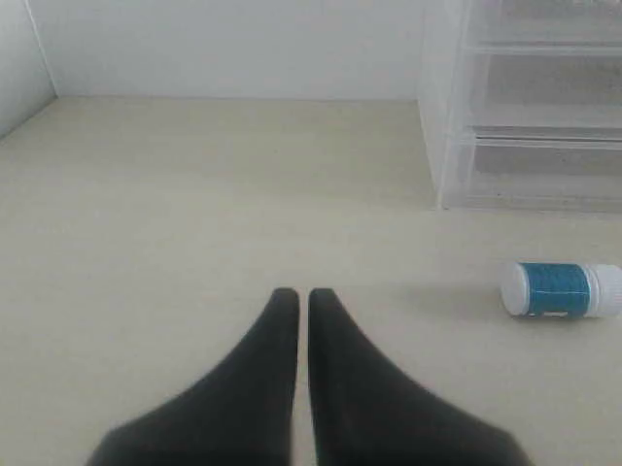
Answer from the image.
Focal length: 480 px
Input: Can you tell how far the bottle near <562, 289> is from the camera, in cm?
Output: Looks like 33 centimeters.
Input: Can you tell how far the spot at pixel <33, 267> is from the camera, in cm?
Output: Looks like 40 centimeters.
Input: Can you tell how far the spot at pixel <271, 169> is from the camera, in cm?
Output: Looks like 53 centimeters.
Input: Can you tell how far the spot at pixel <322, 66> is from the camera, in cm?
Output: Looks like 65 centimeters.
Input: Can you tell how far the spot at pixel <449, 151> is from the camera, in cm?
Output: Looks like 43 centimeters.
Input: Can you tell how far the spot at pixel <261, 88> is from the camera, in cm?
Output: Looks like 68 centimeters.
